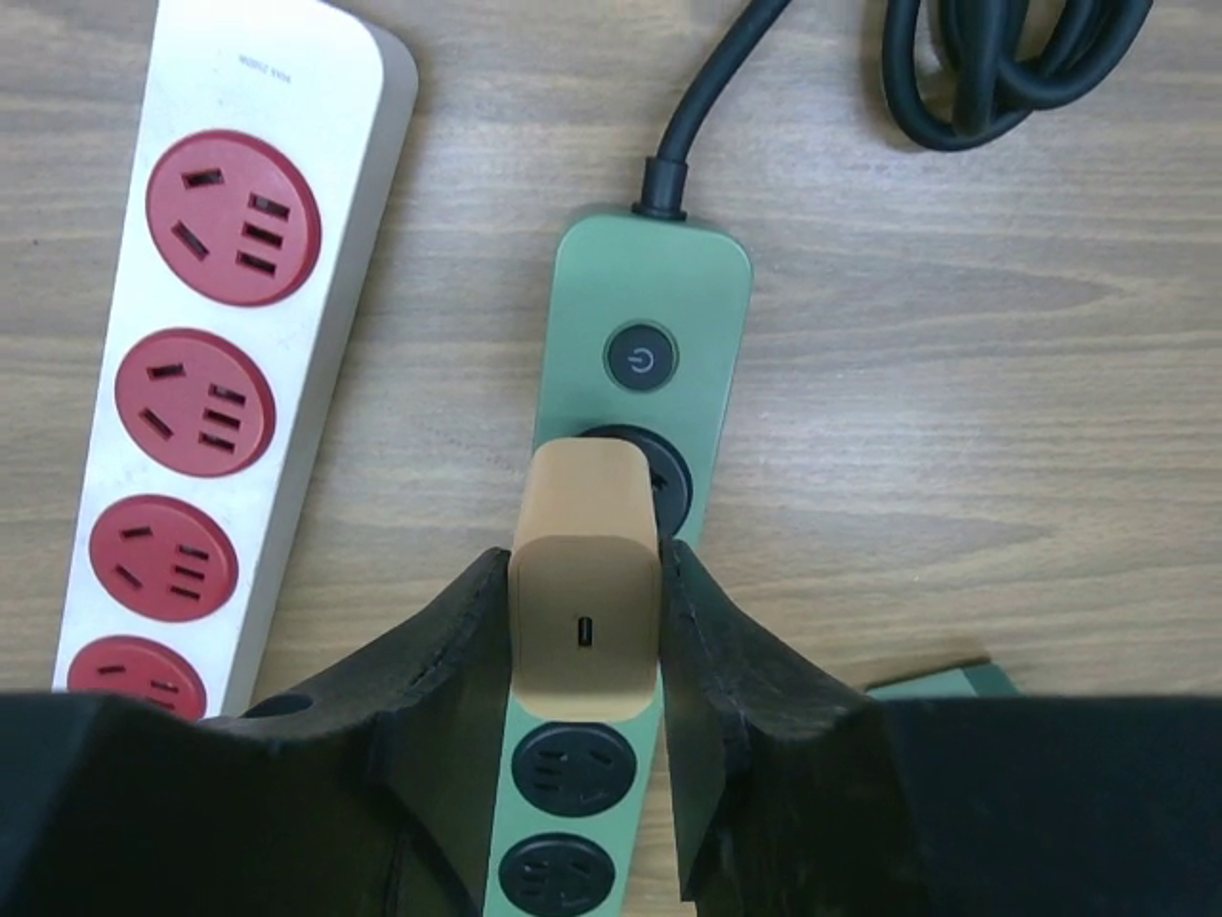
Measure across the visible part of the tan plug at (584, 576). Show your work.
True size ≈ 5.8 cm
Opposite edges: (584, 438), (584, 721)
Size in the image = 721 - 438 = 283 px
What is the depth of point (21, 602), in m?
0.230
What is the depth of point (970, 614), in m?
0.239
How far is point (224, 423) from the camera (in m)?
0.178
